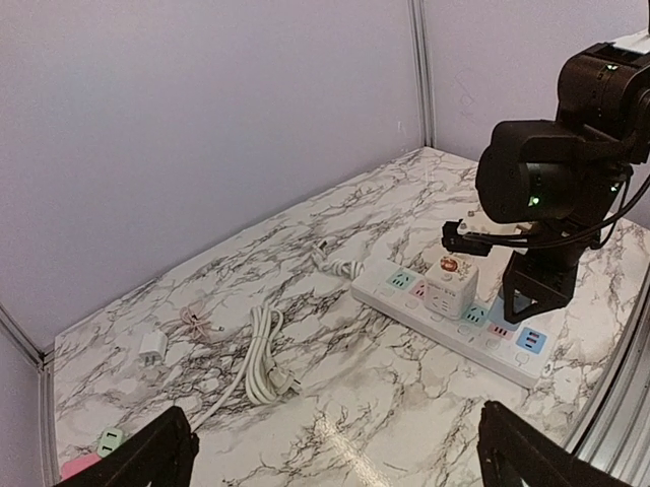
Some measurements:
how much farther is the spot at pixel 51,375 compared to the spot at pixel 563,77
Approx. 28 cm.
how much farther is the spot at pixel 261,72 compared to the spot at pixel 602,251
Approx. 13 cm.
how much farther is the spot at pixel 78,186 compared to the spot at pixel 392,437
Approx. 17 cm.
The spot at pixel 146,381 is how far from the camera?
Approx. 45 cm.
